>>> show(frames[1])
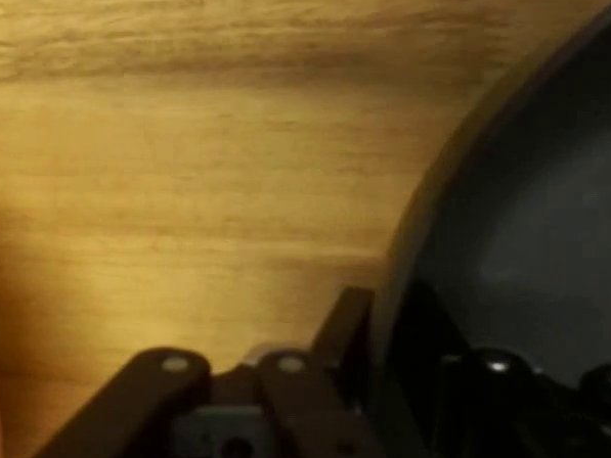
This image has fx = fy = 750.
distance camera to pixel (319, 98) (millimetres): 198
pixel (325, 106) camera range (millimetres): 198
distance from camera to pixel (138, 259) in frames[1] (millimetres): 214
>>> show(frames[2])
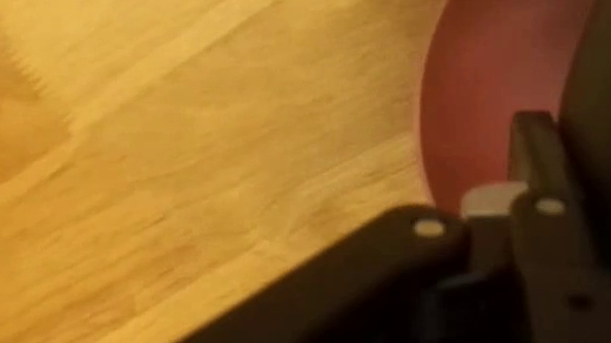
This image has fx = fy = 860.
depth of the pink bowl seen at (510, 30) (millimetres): 273
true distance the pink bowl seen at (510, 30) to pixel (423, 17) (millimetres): 42
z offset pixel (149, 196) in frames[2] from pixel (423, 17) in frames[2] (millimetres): 47
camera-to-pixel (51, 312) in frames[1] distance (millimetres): 220
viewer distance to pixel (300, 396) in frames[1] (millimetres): 116
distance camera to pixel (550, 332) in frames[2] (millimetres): 92
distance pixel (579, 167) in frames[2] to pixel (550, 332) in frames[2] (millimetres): 59
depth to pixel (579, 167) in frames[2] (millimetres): 145
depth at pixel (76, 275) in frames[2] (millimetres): 373
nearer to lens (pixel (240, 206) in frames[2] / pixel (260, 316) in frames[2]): pixel (260, 316) in frames[2]
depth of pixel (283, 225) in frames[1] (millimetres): 208
